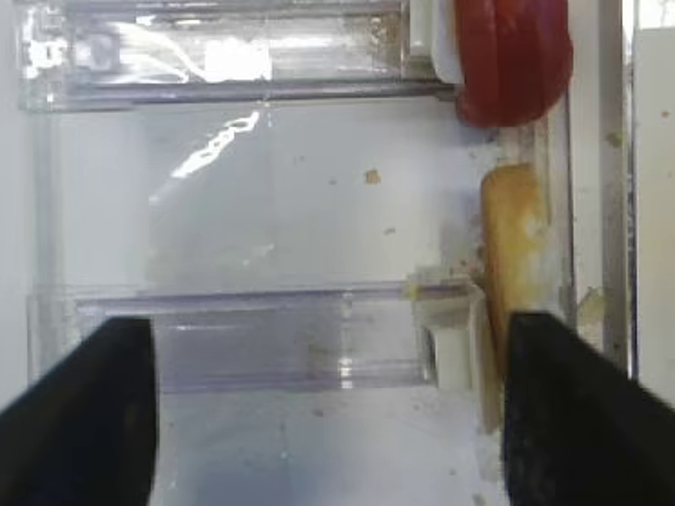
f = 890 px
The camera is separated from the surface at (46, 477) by 8.1 centimetres.
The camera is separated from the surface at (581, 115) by 30.6 centimetres.
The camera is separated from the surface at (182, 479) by 32.0 centimetres.
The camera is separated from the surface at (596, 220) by 31.1 centimetres.
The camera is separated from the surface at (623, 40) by 30.3 centimetres.
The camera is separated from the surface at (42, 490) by 7.9 centimetres.
